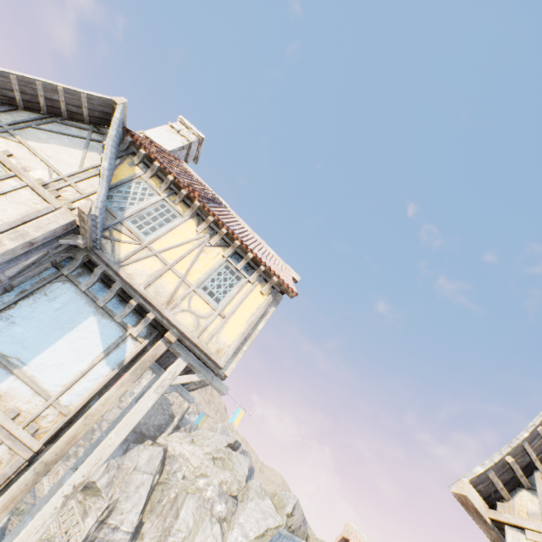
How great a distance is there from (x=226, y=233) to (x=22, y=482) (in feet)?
20.8

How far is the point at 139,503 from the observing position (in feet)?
100

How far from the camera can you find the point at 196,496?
31375 mm

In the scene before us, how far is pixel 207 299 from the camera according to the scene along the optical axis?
6961mm

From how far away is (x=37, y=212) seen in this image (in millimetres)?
5285

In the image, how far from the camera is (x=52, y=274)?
5965mm

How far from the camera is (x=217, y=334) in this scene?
22.0 feet

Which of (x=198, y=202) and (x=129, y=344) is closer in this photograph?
(x=129, y=344)

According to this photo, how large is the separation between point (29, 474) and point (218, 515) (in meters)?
35.0

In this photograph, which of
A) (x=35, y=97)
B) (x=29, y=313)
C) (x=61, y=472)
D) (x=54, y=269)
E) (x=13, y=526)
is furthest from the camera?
(x=61, y=472)

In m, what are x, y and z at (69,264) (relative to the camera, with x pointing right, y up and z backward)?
(-4.52, 0.14, -6.09)

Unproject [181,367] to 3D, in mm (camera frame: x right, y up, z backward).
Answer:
(-2086, -2245, -6328)

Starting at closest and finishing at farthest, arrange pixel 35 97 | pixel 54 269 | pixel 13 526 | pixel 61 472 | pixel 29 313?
pixel 29 313
pixel 54 269
pixel 35 97
pixel 13 526
pixel 61 472

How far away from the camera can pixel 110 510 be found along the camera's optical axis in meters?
29.2

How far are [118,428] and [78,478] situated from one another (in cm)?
86

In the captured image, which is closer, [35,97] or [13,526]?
[35,97]

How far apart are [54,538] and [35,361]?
1866cm

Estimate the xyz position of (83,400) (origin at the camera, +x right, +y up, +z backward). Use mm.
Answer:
(-3666, -2524, -5297)

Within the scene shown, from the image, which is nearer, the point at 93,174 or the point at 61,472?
the point at 93,174

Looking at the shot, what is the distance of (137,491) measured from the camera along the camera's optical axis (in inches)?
1232

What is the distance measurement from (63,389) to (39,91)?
265 inches

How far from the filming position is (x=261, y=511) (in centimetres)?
3102

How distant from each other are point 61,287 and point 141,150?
4.17 meters
